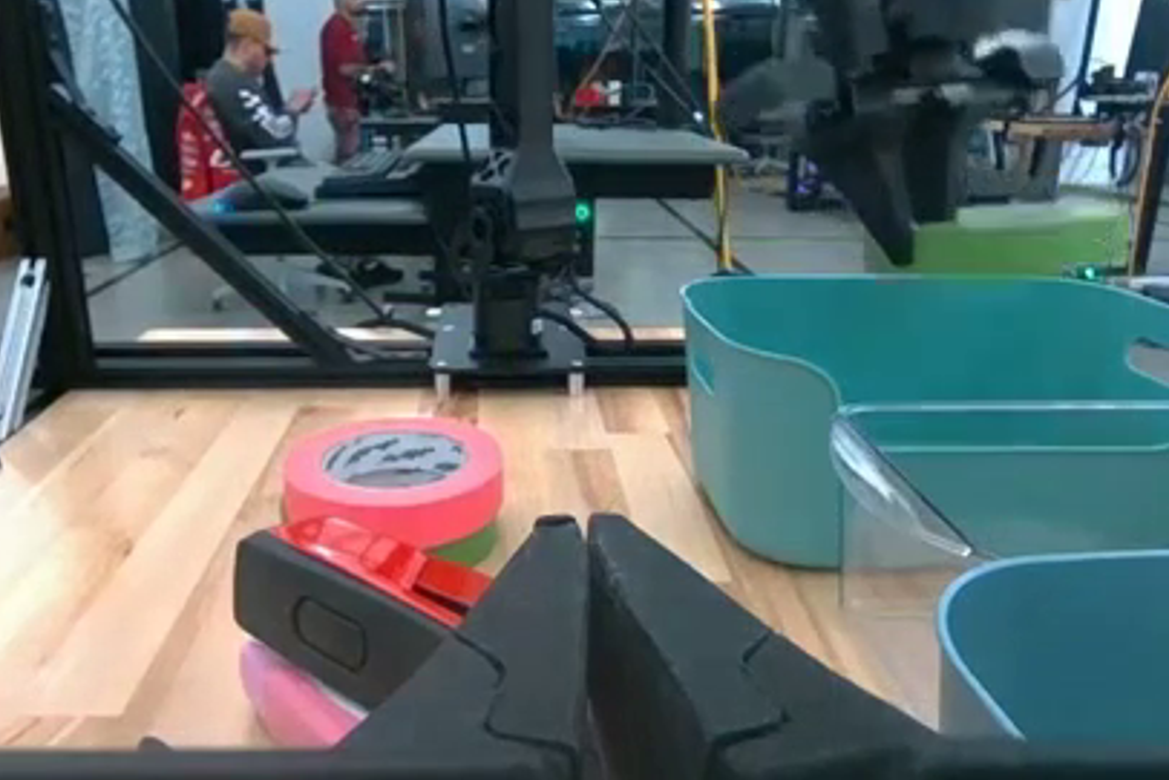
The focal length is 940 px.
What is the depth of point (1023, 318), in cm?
60.7
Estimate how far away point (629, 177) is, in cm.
124.3
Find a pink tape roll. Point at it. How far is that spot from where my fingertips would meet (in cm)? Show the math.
Where the fingertips would meet: at (591, 555), depth: about 10.9 cm
Pink tape roll: at (395, 473), depth: about 49.3 cm
Ahead = object depth - fingertip depth = 49.3 - 10.9 = 38.4 cm
Right of the fingertips: about -6.6 cm
Down from the fingertips: about 2.2 cm
Straight-line distance = sqrt(ahead^2 + right^2 + down^2) = sqrt(38.4^2 + (-6.6)^2 + 2.2^2) = 39.0 cm
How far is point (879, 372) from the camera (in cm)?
62.5
